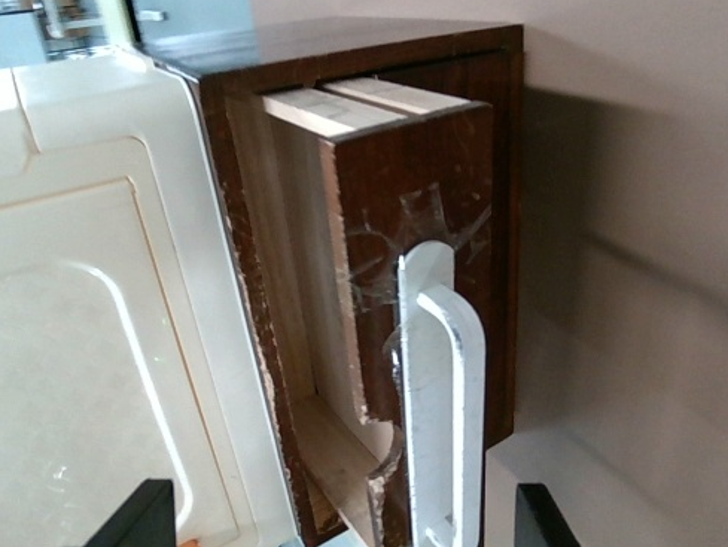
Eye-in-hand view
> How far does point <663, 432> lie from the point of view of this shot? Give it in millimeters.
approximately 366 mm
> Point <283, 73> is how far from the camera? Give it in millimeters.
approximately 310 mm
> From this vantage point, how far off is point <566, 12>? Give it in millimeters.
approximately 327 mm
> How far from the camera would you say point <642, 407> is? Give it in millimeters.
approximately 374 mm
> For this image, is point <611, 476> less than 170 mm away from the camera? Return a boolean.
false
